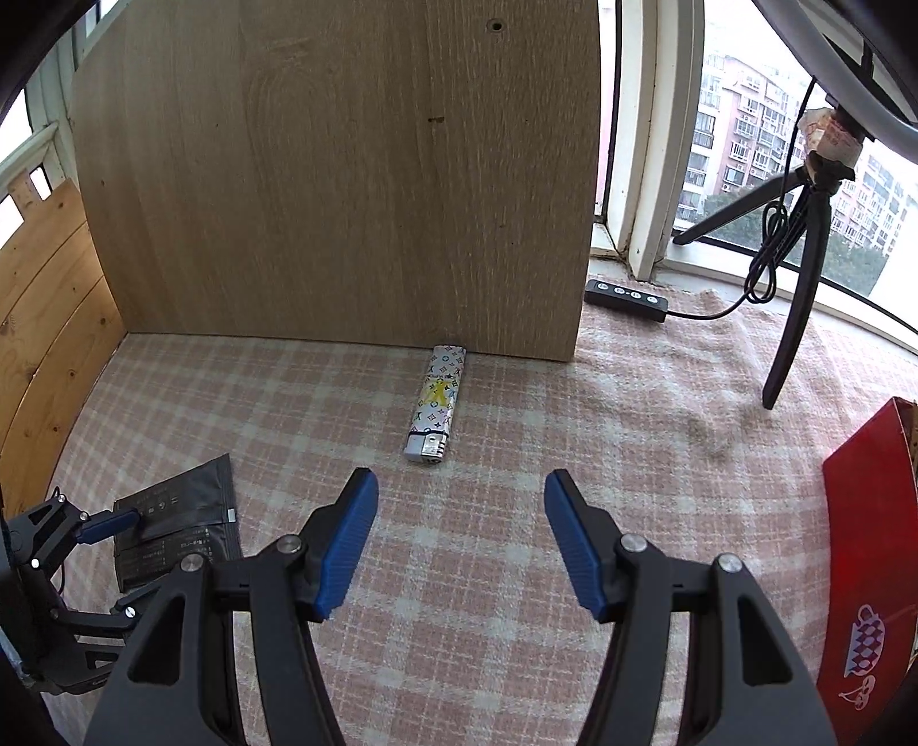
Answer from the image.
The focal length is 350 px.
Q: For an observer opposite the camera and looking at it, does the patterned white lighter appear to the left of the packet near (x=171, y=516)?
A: yes
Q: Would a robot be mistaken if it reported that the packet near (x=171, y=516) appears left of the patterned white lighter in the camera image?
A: no
